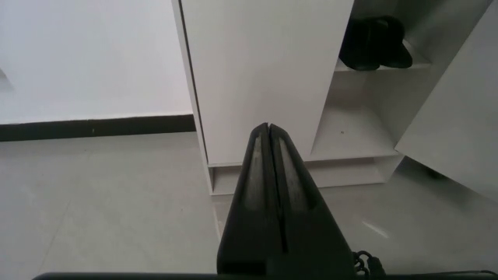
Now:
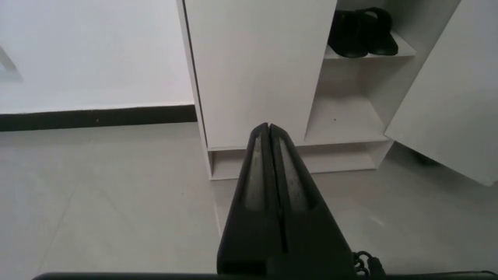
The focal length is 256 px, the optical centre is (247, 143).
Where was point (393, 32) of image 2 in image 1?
[405, 42]
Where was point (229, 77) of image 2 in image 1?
[232, 93]
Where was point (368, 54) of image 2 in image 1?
[380, 67]
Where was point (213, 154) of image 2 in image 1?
[214, 170]
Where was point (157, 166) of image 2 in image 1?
[155, 180]
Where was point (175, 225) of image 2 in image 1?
[173, 245]
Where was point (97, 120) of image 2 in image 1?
[93, 130]
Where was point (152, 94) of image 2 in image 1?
[150, 104]
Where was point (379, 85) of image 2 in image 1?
[389, 97]
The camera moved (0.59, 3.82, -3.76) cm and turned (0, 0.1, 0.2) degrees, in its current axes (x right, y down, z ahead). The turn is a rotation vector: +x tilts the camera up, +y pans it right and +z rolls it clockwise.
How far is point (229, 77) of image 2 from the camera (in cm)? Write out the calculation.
Same point in image 1: (232, 93)
Lens distortion: small
With the camera's turn undone = (232, 93) rotated by (0, -0.1, -0.2) degrees = (231, 93)
Parallax in y = 93 - 77 = 16 px
Pixels from centre = 93 - 143 = -50 px
Depth = (focal length * move down - pixels from centre * move ahead) / parallax = (256 * 3.82 - (-50) * (-3.76)) / 16 = (977.92 - 188) / 16 = 789.92 / 16 = 49.4 cm
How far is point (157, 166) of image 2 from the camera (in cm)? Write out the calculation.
Same point in image 1: (155, 180)
Lens distortion: small
With the camera's turn undone = (155, 180) rotated by (0, -0.1, -0.2) degrees = (155, 180)
Parallax in y = 180 - 166 = 14 px
Pixels from centre = 180 - 143 = 37 px
Depth = (focal length * move down - pixels from centre * move ahead) / parallax = (256 * 3.82 - 37 * (-3.76)) / 14 = (977.92 - (-139.12)) / 14 = 1117.04 / 14 = 79.8 cm
